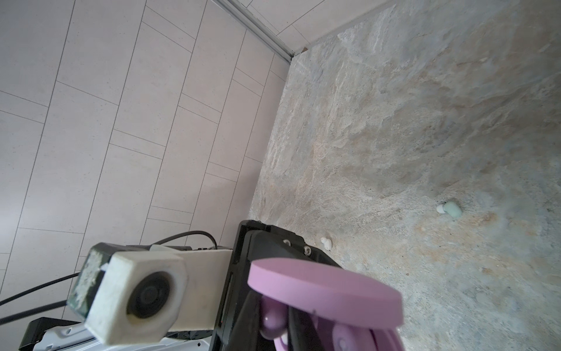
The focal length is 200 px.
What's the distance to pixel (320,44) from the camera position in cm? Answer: 59.4 cm
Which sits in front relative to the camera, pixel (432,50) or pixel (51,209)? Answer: Pixel (432,50)
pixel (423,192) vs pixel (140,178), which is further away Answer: Pixel (140,178)
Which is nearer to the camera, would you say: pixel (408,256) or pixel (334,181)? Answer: Pixel (408,256)
